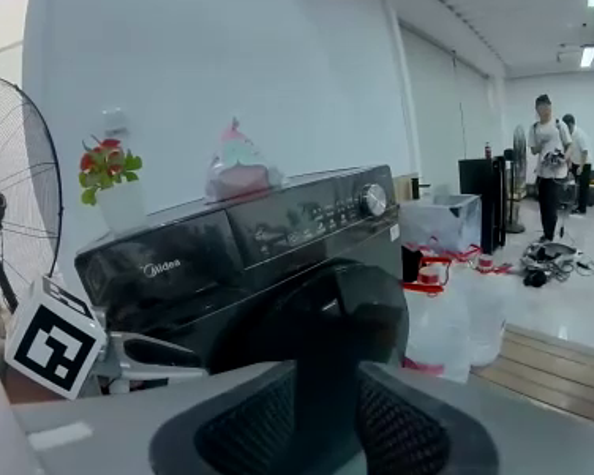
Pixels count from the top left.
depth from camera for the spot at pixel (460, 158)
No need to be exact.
9 ft

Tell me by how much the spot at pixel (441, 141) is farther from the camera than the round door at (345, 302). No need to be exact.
7 ft

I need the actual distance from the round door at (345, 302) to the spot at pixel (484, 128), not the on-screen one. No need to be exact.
15 ft

